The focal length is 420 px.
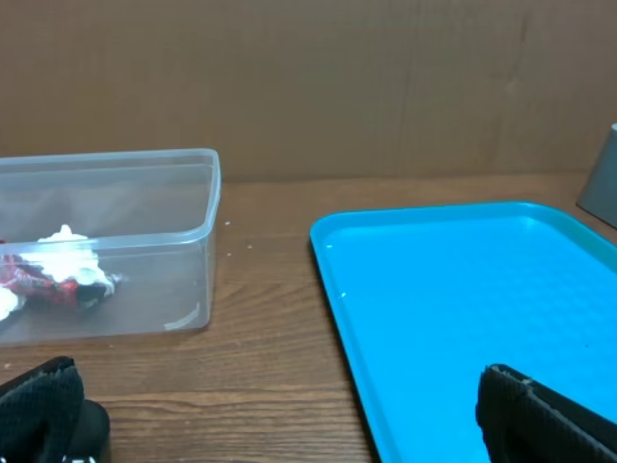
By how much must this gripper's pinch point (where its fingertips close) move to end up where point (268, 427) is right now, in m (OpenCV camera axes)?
(-0.020, 0.093, 0.172)

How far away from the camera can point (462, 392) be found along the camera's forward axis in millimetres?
296

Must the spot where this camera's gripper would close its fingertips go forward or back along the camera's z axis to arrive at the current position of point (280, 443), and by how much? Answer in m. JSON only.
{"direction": "forward", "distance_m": 0.164}

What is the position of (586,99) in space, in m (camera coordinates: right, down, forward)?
(0.388, -0.184, 0.604)

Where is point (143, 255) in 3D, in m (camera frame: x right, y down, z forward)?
(-0.116, 0.017, 0.285)

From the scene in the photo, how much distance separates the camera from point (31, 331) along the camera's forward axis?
0.32m

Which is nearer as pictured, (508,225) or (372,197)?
(508,225)

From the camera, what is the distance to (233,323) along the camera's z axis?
35.0 cm

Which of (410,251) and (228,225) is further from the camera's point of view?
(228,225)

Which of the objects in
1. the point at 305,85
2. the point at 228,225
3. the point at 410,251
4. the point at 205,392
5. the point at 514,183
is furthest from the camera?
the point at 514,183

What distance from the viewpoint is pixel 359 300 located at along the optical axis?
0.38 m

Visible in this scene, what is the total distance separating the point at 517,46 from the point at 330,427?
531mm

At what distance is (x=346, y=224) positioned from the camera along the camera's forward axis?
48.4 cm

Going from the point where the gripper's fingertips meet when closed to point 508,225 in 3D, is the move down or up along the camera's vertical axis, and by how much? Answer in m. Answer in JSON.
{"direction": "up", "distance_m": 0.041}

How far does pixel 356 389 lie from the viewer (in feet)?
0.93

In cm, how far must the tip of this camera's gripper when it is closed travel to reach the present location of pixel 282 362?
23.0

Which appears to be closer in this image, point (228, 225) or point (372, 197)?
point (228, 225)

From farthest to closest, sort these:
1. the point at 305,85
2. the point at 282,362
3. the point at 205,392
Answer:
1. the point at 305,85
2. the point at 282,362
3. the point at 205,392

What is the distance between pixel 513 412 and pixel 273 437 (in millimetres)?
209

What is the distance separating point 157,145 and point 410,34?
1.201 feet

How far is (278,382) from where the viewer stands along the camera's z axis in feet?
0.98

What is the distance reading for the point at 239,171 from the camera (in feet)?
1.99

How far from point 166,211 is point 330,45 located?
0.959 feet

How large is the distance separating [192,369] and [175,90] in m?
0.38

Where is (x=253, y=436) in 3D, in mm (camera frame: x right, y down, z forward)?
(-35, 130, 261)

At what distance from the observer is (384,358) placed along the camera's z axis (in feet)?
1.05

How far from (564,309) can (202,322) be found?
1.023 ft
